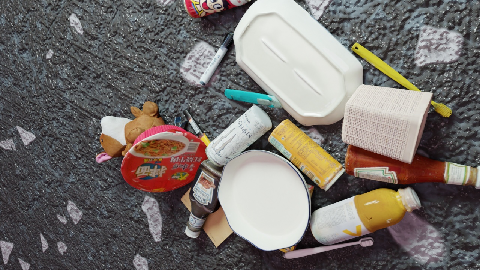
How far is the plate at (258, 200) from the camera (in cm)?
68.7
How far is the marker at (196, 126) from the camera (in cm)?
79.2
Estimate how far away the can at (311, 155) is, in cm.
64.8
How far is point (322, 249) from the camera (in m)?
0.662
